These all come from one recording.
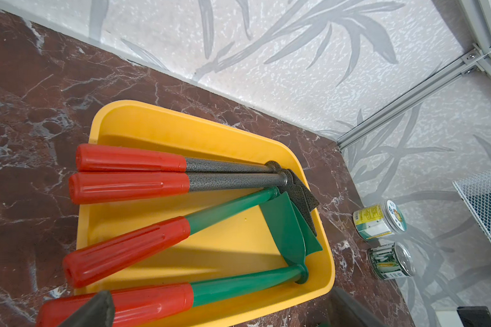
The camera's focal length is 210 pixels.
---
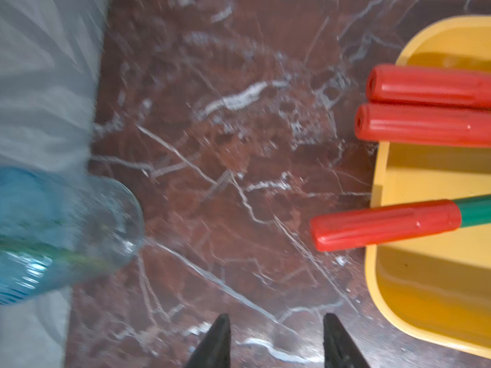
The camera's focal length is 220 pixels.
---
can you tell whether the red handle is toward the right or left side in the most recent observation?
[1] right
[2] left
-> 1
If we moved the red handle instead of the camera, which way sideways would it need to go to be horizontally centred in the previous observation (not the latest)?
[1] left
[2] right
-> 2
